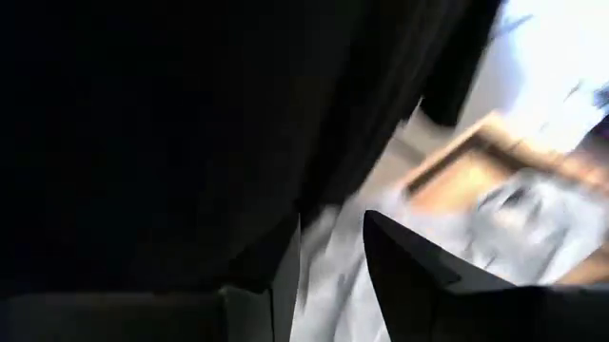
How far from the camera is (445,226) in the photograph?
554mm

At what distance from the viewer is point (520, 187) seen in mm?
615

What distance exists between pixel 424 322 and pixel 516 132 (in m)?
0.895

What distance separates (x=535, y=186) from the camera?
2.016ft

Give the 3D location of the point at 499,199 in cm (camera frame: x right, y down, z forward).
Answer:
(37.7, 5.2, 59.9)

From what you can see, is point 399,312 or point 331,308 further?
point 331,308

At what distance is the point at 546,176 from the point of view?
677mm

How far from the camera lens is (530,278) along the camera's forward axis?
0.494 m

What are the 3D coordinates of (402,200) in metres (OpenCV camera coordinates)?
(0.193, 0.055, 0.618)

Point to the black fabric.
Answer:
[171,123]

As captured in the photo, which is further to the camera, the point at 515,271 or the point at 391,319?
the point at 515,271

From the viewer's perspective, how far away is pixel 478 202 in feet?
1.962

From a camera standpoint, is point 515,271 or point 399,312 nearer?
point 399,312

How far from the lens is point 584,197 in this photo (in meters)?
0.617

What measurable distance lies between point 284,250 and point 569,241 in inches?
26.14

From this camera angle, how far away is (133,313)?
0.035 m

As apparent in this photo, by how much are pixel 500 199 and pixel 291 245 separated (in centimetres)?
65.0

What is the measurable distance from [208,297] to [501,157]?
2.714 ft
